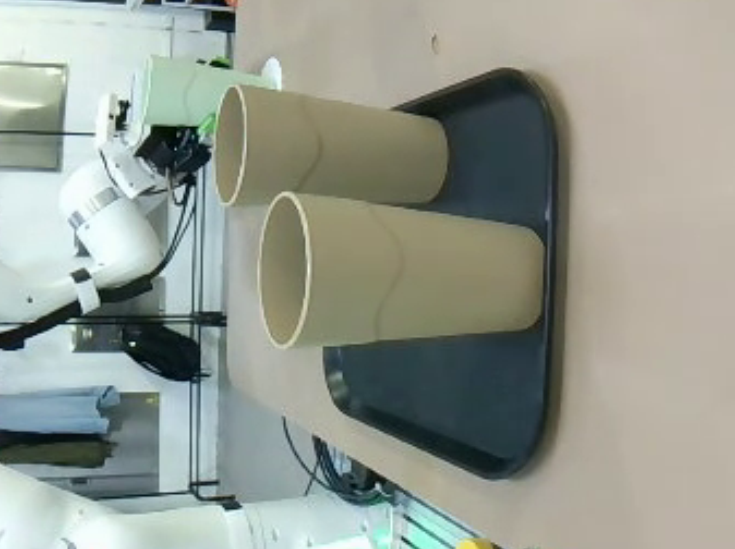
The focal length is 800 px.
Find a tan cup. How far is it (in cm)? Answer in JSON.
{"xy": [352, 273], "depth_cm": 39.8}
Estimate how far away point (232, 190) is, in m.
0.561
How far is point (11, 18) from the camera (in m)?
3.827
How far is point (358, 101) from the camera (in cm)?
70.4
